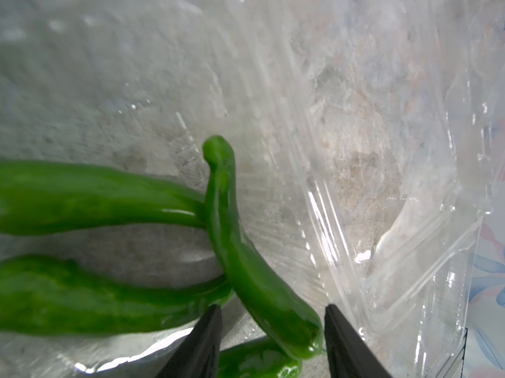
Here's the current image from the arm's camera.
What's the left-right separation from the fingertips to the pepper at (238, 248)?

Maybe 15 millimeters to the left.

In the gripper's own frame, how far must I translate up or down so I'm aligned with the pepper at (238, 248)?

Move the gripper 30 millimeters up.

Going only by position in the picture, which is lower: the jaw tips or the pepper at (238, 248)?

In the picture, the jaw tips appear lower than the pepper at (238, 248).

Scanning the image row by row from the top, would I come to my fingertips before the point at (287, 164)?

No.

